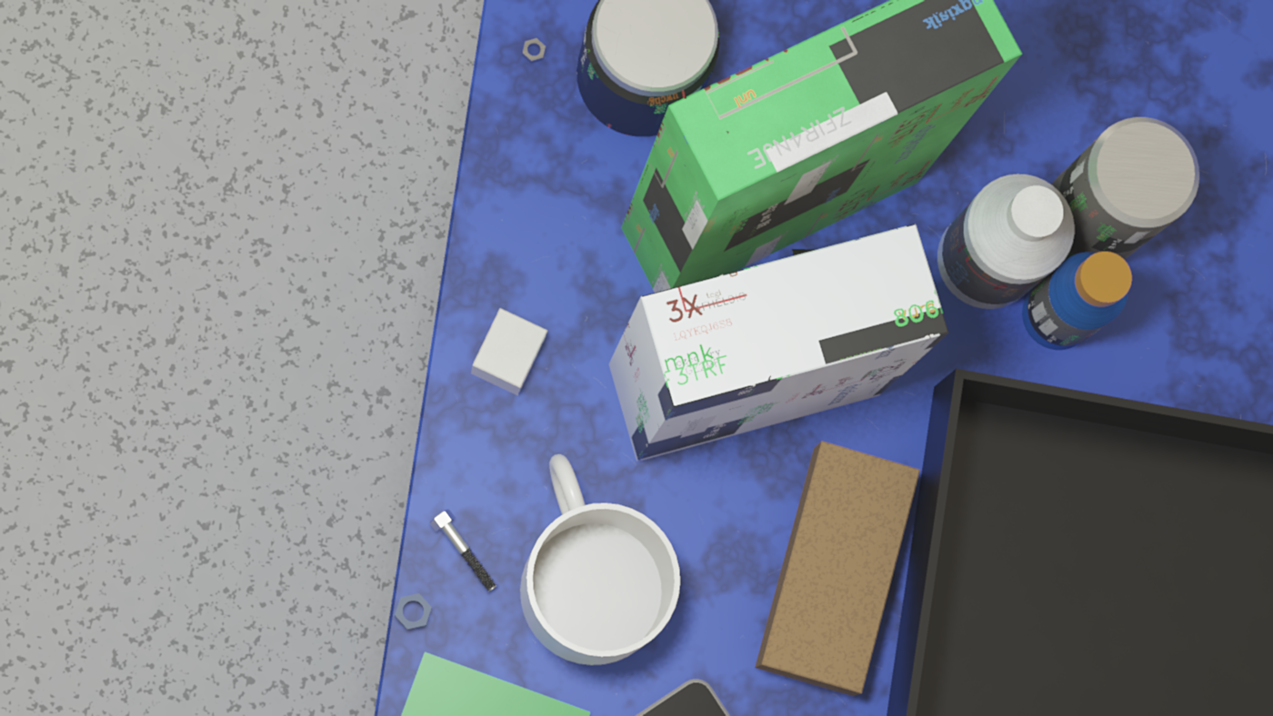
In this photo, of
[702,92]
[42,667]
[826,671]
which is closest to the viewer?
[702,92]

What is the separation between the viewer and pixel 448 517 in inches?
63.45

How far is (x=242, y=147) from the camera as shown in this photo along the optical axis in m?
2.285

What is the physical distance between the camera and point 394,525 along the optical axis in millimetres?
2242

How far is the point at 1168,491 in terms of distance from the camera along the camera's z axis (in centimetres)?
166.5

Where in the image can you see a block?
[508,352]

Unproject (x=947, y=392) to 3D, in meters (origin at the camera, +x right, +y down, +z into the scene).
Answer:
(0.185, 0.020, 1.617)

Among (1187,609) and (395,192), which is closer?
(1187,609)

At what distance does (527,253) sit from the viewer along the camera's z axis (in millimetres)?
1657

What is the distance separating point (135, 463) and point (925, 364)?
32.25 inches

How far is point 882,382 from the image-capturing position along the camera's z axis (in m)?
1.599

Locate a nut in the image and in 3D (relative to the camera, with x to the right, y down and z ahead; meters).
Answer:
[406,601], at (-0.136, 0.144, 1.603)

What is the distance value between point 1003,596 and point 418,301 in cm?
77.5

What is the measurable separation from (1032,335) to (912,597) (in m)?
0.186

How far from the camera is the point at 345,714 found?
2.211 m

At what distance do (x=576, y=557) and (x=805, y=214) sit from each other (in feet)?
0.810

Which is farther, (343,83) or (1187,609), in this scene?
(343,83)

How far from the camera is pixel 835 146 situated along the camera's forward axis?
55.09 inches

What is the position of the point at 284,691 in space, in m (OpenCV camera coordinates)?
(-0.287, 0.272, 2.210)
